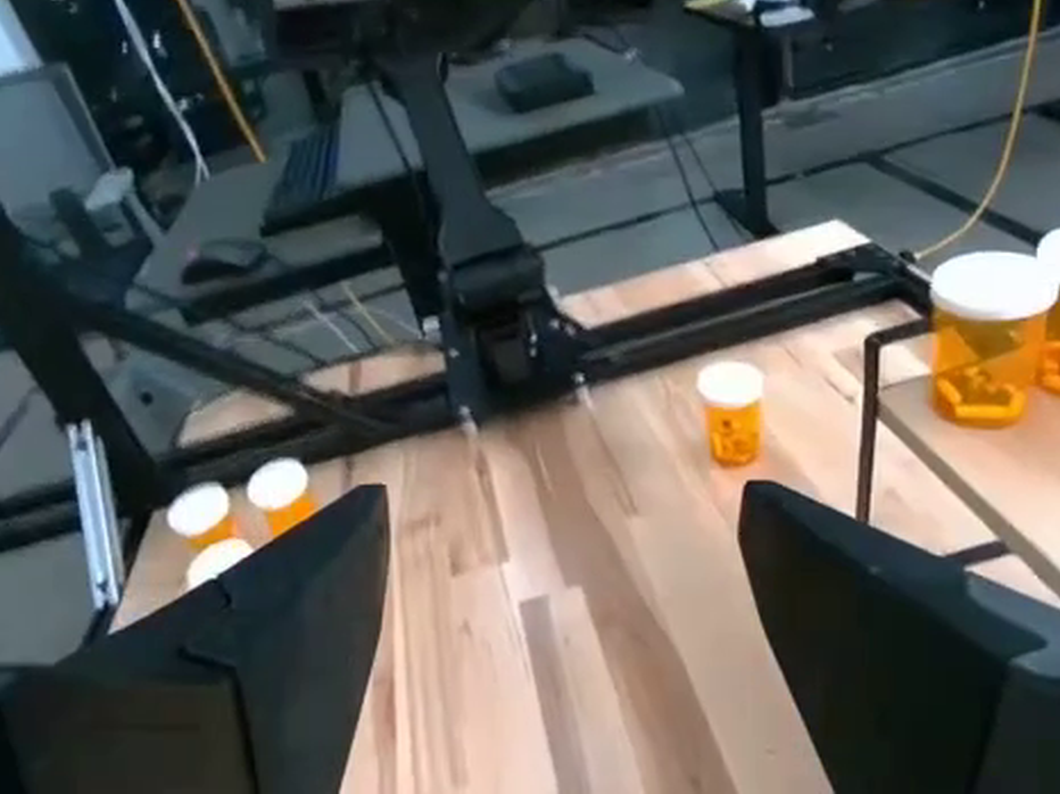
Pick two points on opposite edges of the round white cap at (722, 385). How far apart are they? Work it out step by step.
Physical size ~ 4.6 cm
Endpoints: (697, 385), (763, 385)
Size in pixels = 763 - 697 = 66 px
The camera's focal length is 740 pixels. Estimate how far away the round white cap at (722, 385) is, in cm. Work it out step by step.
Depth = focal length * physical size / size in pixels = 740 * 4.6 / 66 = 51.6 cm
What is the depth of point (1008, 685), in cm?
5.7
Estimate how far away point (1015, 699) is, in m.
0.057
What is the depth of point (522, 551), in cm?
53.0
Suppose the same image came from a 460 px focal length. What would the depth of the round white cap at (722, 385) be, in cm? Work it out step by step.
Depth = focal length * physical size / size in pixels = 460 * 4.6 / 66 = 32.1 cm
